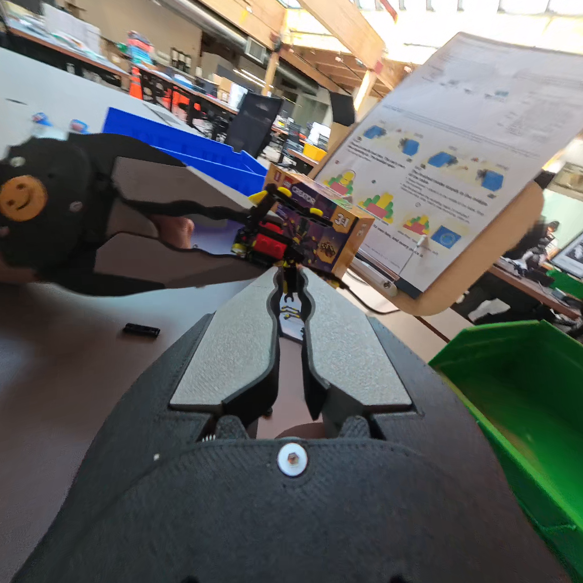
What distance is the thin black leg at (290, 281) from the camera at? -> ~14.8 centimeters
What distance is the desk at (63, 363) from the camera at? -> ~18.4 centimeters
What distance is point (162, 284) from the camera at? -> ~14.0 centimeters
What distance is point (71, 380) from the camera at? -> ~17.7 centimeters
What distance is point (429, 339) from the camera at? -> ~42.2 centimeters
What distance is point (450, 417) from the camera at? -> ~6.2 centimeters
